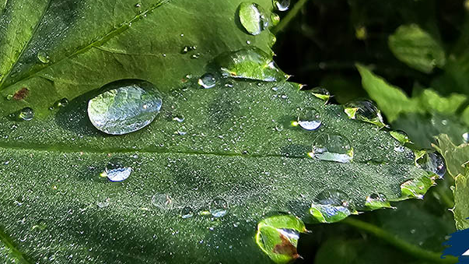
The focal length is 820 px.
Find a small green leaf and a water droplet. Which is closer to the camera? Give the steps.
Small green leaf: at (416, 47), depth ≈ 16.0 cm
Water droplet: at (125, 107), depth ≈ 10.1 cm
Comparison: 10.1 < 16.0
Closer to the camera: water droplet
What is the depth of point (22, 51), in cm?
10.2
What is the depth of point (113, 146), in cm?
9.9
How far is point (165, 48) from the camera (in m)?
0.103
